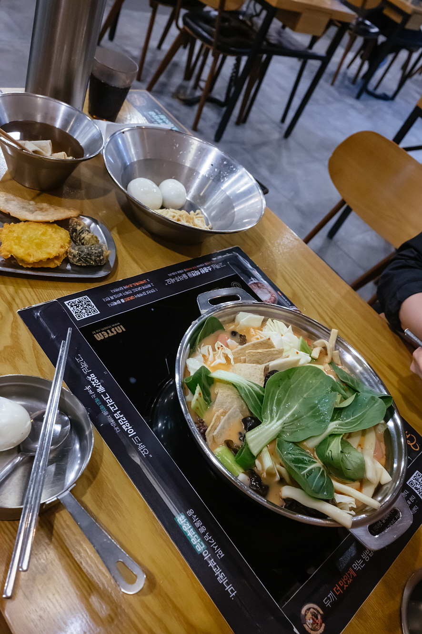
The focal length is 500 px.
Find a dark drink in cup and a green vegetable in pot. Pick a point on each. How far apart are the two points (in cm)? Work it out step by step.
Dark drink in cup: pixel (110, 83), depth ≈ 74.6 cm
Green vegetable in pot: pixel (294, 407), depth ≈ 48.8 cm
Offset across the image ≈ 49.2 cm
Depth offset = 74.6 - 48.8 = 25.8 cm
Straight-line distance = √(offset across the image² + depth offset²) = √(49.2² + 25.8²) = 55.6 cm
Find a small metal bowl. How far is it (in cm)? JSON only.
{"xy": [194, 173], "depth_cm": 74.4}
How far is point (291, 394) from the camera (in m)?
0.49
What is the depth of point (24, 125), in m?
0.62
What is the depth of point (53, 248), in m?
0.56
